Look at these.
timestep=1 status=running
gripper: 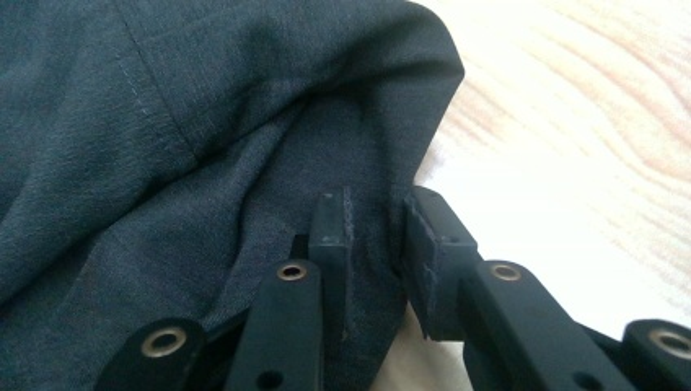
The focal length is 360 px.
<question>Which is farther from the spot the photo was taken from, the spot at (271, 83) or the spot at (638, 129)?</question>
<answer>The spot at (638, 129)</answer>
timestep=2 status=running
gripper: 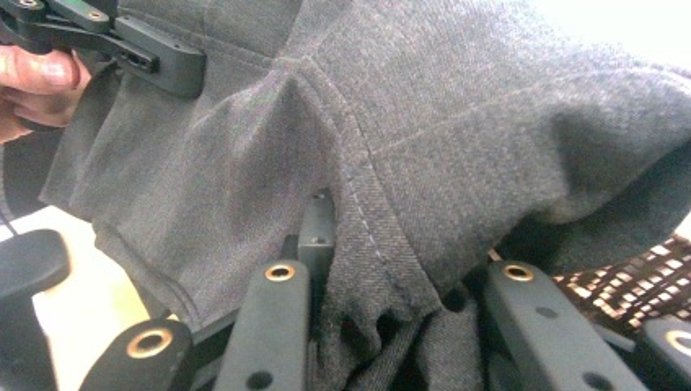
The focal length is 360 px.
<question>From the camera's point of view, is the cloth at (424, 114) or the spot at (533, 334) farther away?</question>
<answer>The cloth at (424, 114)</answer>
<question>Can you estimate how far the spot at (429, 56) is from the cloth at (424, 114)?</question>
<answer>About 1.5 centimetres</answer>
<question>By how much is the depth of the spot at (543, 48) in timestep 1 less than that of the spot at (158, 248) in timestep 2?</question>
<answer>2.5 centimetres</answer>
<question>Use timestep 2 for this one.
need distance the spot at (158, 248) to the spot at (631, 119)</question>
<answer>About 17.0 centimetres</answer>
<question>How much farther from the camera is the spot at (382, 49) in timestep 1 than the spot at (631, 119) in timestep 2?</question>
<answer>3.3 centimetres</answer>
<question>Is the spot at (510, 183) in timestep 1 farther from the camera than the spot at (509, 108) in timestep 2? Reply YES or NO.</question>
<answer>YES</answer>
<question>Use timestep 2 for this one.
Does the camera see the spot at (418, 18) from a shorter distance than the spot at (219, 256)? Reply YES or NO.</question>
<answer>YES</answer>
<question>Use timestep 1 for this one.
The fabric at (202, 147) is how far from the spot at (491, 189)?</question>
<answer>About 9.0 centimetres</answer>
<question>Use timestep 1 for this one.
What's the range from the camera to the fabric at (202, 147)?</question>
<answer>About 9.7 centimetres</answer>
